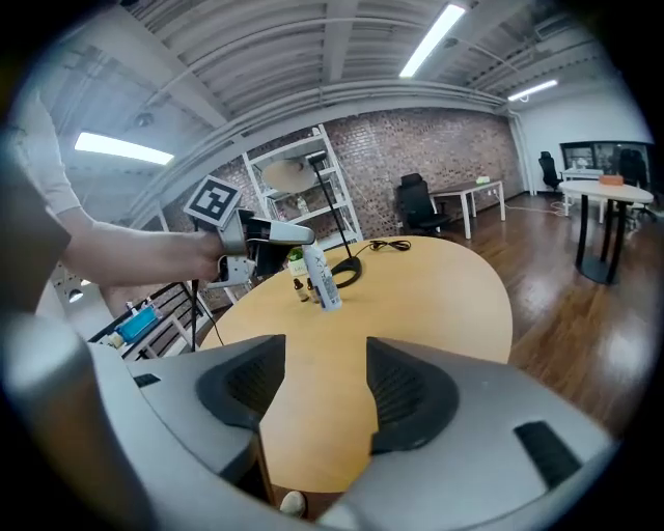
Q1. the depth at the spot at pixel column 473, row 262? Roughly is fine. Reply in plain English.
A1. Along the camera's viewing axis, the spot at pixel column 473, row 262 is 34 centimetres out.

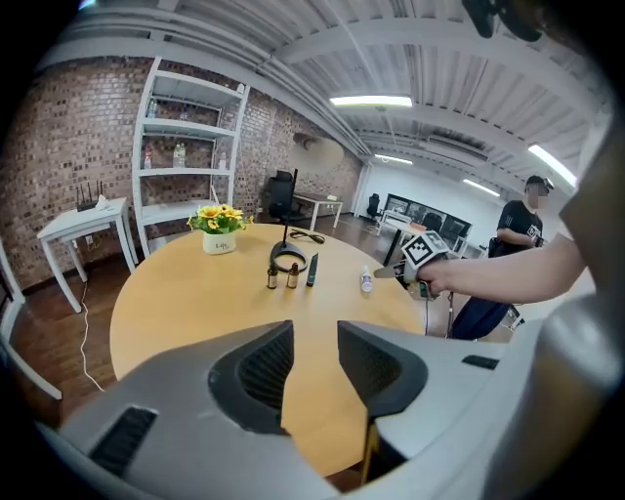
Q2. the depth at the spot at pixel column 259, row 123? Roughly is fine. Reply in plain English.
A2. Along the camera's viewing axis, the spot at pixel column 259, row 123 is 187 centimetres out.

